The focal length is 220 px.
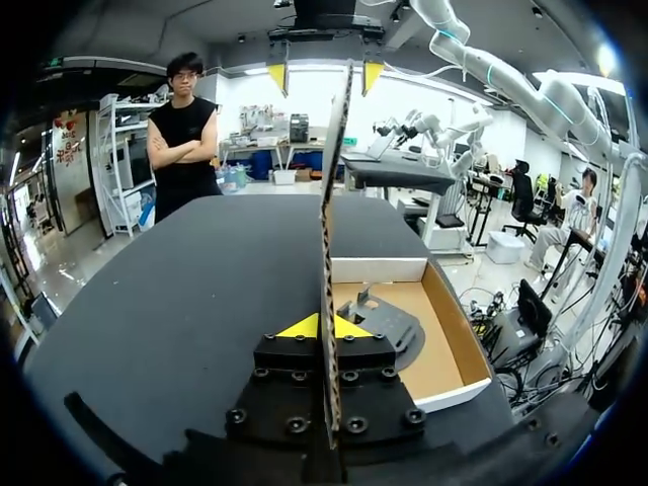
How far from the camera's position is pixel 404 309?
244 mm

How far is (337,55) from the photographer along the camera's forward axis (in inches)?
125.50

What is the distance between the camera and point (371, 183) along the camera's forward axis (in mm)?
1262

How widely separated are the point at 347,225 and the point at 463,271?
1615mm

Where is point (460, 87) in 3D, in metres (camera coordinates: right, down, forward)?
(3.124, -3.498, 3.299)

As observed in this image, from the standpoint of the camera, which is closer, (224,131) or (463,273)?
(463,273)

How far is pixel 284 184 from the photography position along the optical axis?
3945 millimetres

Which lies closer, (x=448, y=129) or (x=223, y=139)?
(x=448, y=129)

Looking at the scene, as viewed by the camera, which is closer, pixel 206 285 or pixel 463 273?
pixel 206 285

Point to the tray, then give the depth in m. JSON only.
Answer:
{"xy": [456, 345], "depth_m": 0.180}

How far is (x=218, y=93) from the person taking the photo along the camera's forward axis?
3.383m

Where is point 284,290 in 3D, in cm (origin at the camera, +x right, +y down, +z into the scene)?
(-5.6, 7.0, 27.7)

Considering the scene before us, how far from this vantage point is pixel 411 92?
370.0 cm

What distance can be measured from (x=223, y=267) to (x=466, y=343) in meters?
0.350

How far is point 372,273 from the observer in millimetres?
287

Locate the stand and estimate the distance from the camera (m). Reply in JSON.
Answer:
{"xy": [390, 324], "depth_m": 0.202}

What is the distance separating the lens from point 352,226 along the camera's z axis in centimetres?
46.2

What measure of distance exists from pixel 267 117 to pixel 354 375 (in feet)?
16.489

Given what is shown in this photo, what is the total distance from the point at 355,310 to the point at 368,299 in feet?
0.076

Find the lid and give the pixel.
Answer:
[329, 203]
